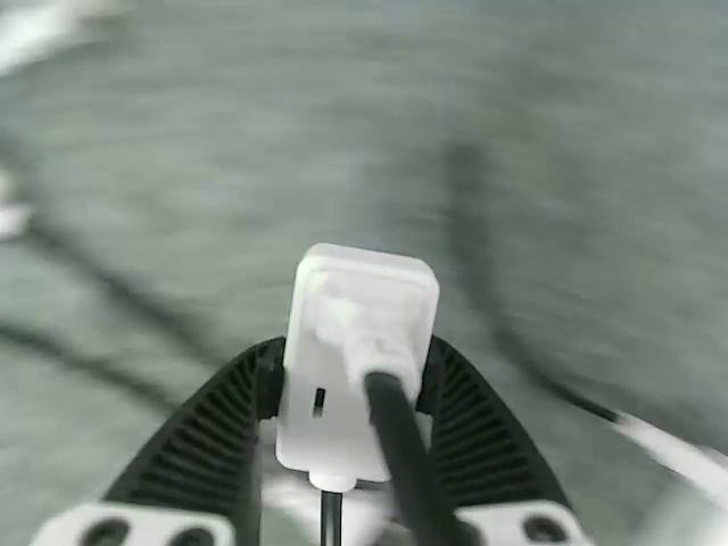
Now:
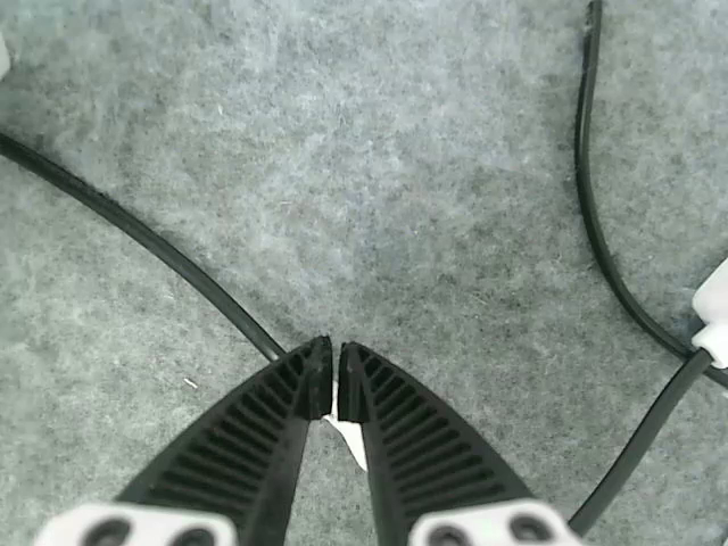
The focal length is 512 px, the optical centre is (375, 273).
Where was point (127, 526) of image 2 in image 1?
on the gripper
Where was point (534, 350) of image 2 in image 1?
hidden
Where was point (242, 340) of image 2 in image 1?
hidden
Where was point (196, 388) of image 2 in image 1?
hidden
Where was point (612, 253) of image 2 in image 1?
[525, 340]
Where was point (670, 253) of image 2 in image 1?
[573, 332]
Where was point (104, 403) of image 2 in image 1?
hidden
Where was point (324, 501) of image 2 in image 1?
out of view
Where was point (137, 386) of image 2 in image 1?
hidden
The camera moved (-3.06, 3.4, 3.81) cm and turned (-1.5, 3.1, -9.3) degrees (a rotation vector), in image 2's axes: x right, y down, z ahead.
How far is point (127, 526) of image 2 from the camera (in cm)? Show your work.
Match in image 1: it moves with the camera, so can't triangulate
Depth by eye ≈ 7.3 cm
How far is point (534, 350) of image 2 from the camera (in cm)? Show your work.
Match in image 1: hidden, so can't triangulate
Depth by eye ≈ 15.8 cm
